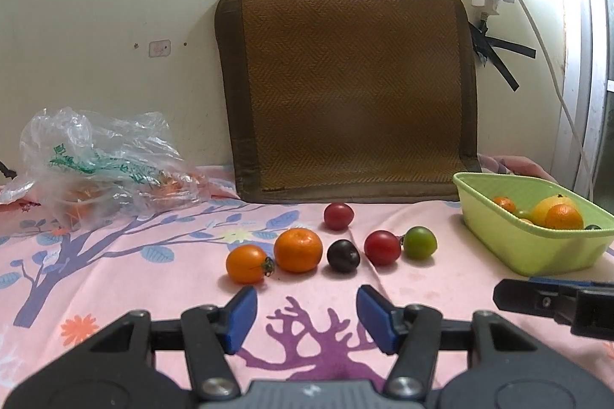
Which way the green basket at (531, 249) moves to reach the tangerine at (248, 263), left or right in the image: left.
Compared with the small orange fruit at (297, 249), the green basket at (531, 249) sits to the right in the photo.
